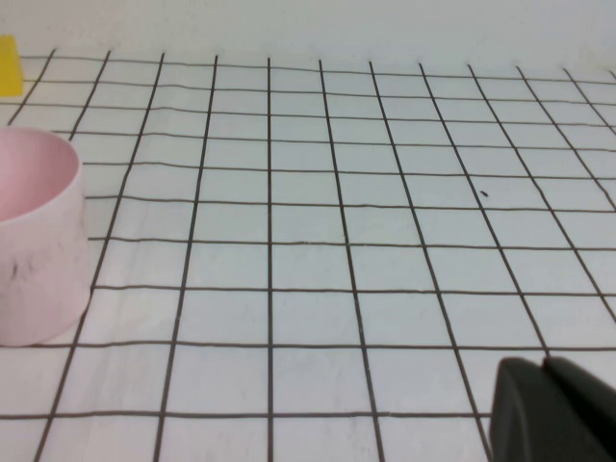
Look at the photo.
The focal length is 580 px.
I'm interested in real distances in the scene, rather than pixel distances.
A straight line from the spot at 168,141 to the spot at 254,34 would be 16.8cm long.
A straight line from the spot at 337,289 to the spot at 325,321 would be 2.6cm long.
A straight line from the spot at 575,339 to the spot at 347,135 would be 22.8cm long.
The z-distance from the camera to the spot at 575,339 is 33.5cm.
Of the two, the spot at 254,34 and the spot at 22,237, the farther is the spot at 254,34.
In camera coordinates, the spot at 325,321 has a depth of 32.5cm.
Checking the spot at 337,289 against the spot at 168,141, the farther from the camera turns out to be the spot at 168,141.
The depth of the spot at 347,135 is 47.0cm.
